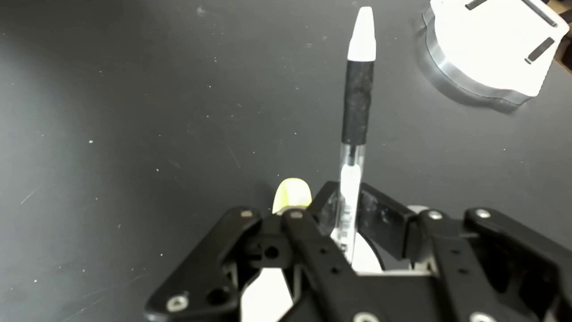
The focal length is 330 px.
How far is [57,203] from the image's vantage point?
0.822ft

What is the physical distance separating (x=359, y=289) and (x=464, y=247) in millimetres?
40

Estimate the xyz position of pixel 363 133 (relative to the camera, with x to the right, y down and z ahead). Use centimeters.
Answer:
(3.3, -1.3, 14.5)

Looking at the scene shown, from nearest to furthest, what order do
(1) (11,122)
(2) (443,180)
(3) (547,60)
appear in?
(1) (11,122)
(2) (443,180)
(3) (547,60)

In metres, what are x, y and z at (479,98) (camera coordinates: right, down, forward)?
(0.248, -0.084, 0.425)

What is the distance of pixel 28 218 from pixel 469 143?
435 millimetres

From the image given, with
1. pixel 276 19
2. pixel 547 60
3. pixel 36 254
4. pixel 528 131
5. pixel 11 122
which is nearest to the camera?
pixel 36 254

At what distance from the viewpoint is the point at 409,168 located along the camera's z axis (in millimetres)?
349

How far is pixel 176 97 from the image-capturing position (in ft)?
1.034

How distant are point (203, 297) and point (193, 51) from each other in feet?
1.016

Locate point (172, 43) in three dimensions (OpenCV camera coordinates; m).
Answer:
(-0.121, -0.125, 0.341)

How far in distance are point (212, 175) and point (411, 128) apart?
22.9 cm

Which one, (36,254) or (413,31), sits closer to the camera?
(36,254)

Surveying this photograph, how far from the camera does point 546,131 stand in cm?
43.0

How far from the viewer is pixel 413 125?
0.376 m

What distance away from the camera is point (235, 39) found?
0.365 meters

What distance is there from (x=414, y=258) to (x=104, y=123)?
282 mm

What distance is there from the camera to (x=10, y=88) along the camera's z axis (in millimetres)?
279

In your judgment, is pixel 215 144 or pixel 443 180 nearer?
pixel 215 144

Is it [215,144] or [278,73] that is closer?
[215,144]

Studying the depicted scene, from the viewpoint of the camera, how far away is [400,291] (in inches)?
3.53

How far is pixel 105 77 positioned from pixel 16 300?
0.192 metres

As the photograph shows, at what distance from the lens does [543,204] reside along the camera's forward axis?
1.230ft
